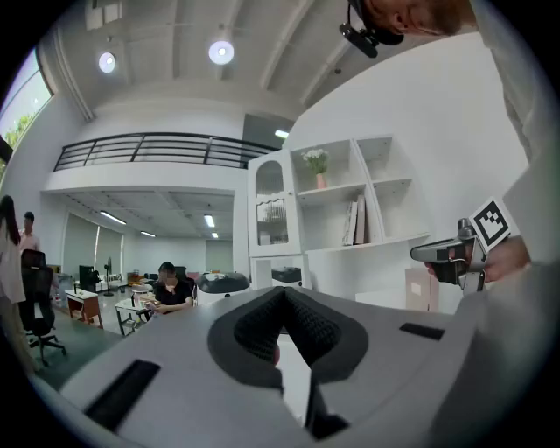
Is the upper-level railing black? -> Yes, it's black.
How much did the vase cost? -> Can't tell from the photo.
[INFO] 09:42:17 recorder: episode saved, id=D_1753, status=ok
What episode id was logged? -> D_1753
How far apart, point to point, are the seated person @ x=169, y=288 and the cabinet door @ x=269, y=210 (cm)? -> about 153 cm
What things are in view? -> A gripper, a white cabinet with shelves, a vase of flowers, books, desks, office chairs, a balcony railing, ceiling lights and several people.
